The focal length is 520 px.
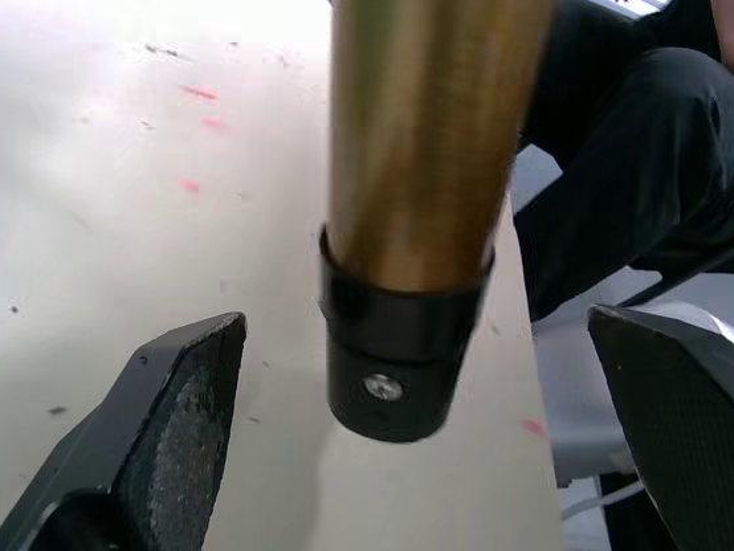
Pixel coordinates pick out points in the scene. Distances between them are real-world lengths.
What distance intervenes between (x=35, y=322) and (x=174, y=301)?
32 millimetres

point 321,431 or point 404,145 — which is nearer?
point 404,145

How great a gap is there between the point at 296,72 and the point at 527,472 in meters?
0.19

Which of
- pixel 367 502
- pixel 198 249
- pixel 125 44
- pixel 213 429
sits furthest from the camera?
pixel 125 44

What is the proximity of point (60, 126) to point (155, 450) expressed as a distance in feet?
0.47

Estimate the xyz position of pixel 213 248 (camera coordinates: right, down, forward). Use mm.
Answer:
(-46, -8, 157)

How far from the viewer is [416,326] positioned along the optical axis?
78 millimetres

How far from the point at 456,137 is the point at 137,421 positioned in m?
0.05

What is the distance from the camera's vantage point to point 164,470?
0.07 m

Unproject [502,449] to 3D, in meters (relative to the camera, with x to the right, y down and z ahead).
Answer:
(0.039, 0.050, 0.150)

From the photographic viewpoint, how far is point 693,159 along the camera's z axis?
2.063ft

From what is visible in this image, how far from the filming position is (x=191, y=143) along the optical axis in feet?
0.60

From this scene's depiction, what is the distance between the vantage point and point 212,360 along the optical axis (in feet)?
0.27

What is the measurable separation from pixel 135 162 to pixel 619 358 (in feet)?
0.49

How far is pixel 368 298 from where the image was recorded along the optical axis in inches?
3.00

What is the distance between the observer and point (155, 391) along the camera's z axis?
66 mm

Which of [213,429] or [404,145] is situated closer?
[404,145]

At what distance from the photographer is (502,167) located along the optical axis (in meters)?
0.07

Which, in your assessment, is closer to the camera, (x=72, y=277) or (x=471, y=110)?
(x=471, y=110)

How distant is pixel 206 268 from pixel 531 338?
0.11 metres

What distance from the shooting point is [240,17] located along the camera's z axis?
24.3 cm

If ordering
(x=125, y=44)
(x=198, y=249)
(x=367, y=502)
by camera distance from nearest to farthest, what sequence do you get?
(x=367, y=502), (x=198, y=249), (x=125, y=44)

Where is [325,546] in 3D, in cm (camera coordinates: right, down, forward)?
(-0.9, 5.8, 11.2)
